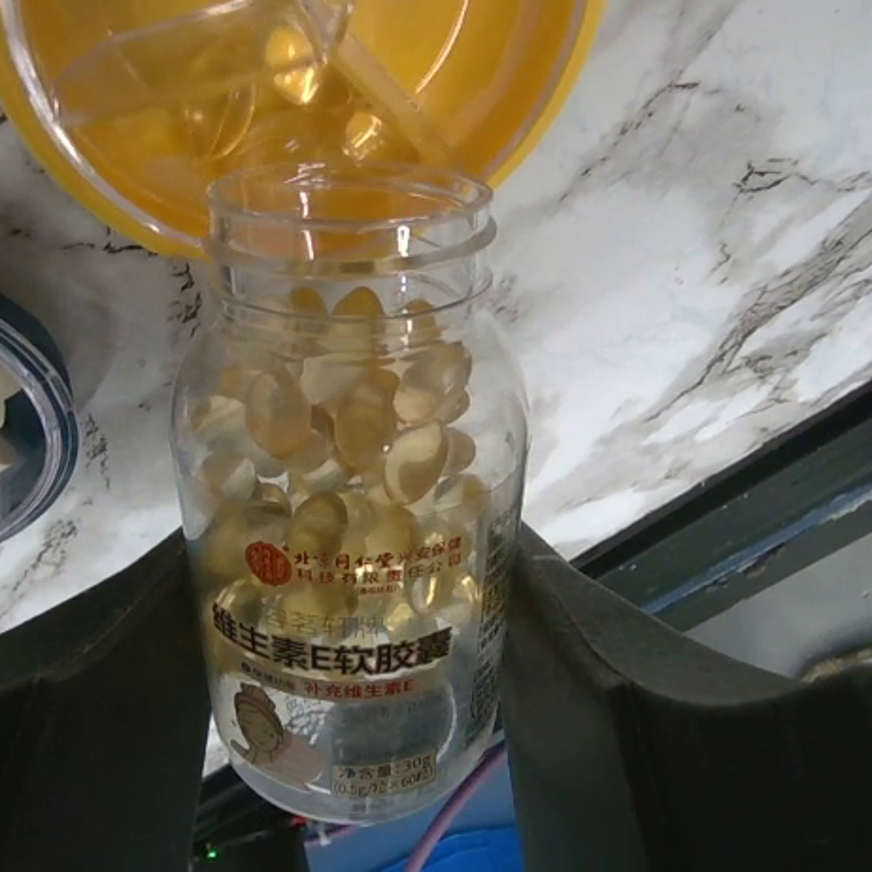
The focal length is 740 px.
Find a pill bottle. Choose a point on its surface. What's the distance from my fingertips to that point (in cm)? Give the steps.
Where the fingertips would meet: pixel (360, 521), depth: about 14.9 cm
Pill bottle: pixel (352, 438), depth: about 8.8 cm
Ahead = object depth - fingertip depth = 8.8 - 14.9 = -6.1 cm
Right of the fingertips: about 0.2 cm
Down from the fingertips: about -1.7 cm
Straight-line distance = sqrt(ahead^2 + right^2 + down^2) = sqrt((-6.1)^2 + 0.2^2 + (-1.7)^2) = 6.3 cm
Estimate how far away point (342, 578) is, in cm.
9.2
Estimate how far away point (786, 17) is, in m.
0.124
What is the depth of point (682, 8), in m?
0.117
